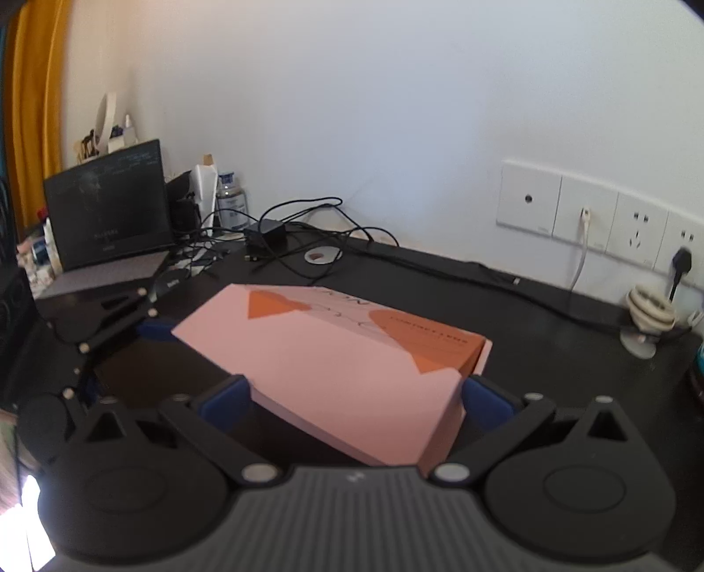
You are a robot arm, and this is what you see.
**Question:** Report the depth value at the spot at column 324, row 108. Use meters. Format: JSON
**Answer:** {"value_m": 0.498}

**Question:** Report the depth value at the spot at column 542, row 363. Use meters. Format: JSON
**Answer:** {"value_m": 0.294}

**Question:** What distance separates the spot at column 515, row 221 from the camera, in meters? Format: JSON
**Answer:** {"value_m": 0.419}

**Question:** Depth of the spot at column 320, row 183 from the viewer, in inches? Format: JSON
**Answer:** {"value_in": 22.7}

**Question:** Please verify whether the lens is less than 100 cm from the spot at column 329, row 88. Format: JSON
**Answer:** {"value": true}

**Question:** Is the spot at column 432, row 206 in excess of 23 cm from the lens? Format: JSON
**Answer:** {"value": true}

